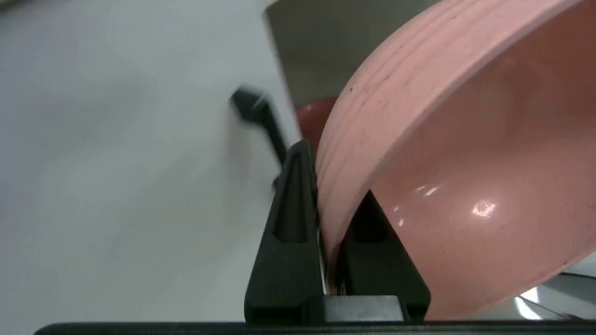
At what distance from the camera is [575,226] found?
0.135 m

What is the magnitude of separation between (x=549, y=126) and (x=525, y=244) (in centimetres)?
5.7

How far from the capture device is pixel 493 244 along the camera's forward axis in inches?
5.88

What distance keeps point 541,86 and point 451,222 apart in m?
0.072

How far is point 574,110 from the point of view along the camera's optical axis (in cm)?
12.3

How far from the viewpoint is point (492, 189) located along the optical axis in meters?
0.151

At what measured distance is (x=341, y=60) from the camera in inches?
22.09

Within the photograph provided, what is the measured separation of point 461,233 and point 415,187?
33 mm

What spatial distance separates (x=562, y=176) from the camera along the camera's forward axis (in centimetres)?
13.8

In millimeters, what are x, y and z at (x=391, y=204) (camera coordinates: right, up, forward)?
(47, -16, 151)

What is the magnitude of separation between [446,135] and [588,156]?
6.0cm

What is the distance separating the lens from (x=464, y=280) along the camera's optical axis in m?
0.148

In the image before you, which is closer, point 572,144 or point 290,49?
point 572,144

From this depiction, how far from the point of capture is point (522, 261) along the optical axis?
0.473 feet

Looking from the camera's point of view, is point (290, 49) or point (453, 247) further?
point (290, 49)

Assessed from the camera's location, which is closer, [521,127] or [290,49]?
[521,127]

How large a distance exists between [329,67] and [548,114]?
49.6 centimetres

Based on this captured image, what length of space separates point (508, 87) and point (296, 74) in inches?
22.20

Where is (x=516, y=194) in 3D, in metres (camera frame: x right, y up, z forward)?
(0.109, -0.011, 0.148)

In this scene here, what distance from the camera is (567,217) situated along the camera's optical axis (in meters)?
0.137

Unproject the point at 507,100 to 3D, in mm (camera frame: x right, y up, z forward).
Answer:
(91, 31, 128)
